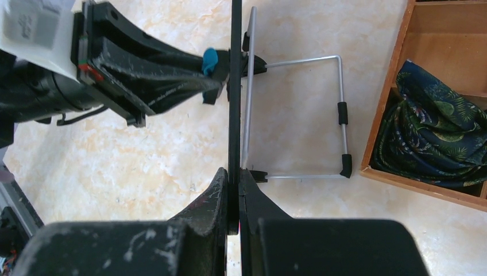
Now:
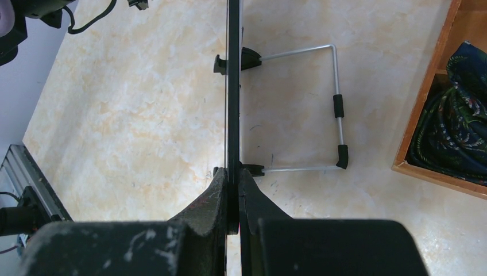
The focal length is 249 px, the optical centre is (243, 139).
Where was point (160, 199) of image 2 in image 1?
[145, 214]
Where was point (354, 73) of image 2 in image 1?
[324, 88]
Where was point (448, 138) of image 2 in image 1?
[403, 144]
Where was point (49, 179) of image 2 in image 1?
[29, 198]
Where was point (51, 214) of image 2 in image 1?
[31, 234]
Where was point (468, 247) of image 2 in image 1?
[429, 244]
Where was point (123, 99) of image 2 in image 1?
[108, 116]
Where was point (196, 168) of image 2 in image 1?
[180, 181]
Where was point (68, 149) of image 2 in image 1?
[51, 167]
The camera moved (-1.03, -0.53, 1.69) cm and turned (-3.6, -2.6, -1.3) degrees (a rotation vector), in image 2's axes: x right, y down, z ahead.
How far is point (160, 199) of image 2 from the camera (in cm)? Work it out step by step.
Match in image 1: (145, 214)
Lens distortion: small
Corrected for the turn = (145, 214) rotated by (3.6, 2.6, 1.3) degrees = (158, 194)
Disparity in y = 194 − 199 = -5 px, too small to triangulate
Depth by eye ≈ 40.9 cm
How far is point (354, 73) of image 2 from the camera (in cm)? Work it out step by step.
Match in image 1: (324, 88)
Lens distortion: small
Corrected for the turn = (324, 88) rotated by (3.6, 2.6, 1.3) degrees = (339, 73)
Disparity in x = 339 − 354 = -15 px
Pixels from centre = 339 − 243 = 96 px
Depth = (focal length × move right − pixels from centre × move ahead) ÷ disparity = (249 × (-1.03) − 96 × 1.69) ÷ (-15) = (-256.47 − 162.24) ÷ (-15) = -418.71 ÷ (-15) = 27.9 cm
